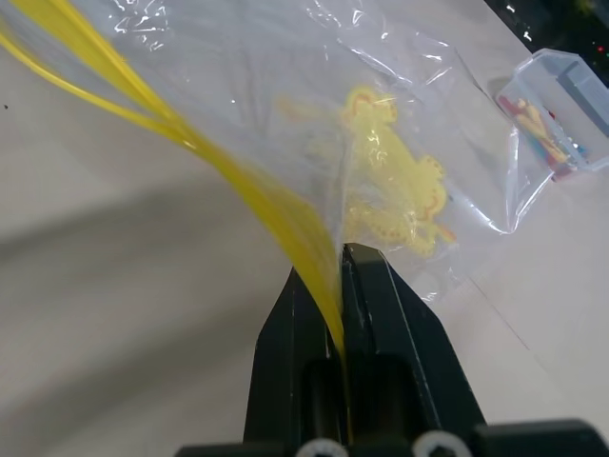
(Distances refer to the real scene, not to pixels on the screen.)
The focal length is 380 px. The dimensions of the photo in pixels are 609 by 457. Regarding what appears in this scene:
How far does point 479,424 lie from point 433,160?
0.374 ft

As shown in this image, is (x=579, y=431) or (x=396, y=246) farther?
(x=396, y=246)

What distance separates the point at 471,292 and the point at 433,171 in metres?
0.069

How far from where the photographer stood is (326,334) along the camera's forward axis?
2.53 inches

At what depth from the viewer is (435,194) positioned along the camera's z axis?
0.143 metres

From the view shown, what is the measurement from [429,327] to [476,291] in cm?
13.6

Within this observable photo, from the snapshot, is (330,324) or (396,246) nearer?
(330,324)

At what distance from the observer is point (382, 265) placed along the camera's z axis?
7.6 cm

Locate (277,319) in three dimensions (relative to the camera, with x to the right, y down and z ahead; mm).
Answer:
(-4, 16, 69)

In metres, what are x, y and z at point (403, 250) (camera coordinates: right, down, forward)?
(0.033, 0.007, 0.120)

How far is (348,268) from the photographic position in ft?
0.250

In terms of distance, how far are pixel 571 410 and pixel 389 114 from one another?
173 mm

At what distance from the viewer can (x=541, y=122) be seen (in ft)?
1.099

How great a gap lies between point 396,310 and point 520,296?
180 millimetres

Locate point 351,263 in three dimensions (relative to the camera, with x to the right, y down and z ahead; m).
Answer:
(0.010, 0.007, 0.078)

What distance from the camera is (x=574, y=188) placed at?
35.2 centimetres

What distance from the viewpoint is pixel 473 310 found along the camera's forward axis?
177 millimetres

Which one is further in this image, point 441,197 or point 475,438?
point 441,197

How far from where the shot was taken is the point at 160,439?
0.302 ft

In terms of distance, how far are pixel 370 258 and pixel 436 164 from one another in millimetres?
90

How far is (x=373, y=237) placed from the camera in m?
0.115
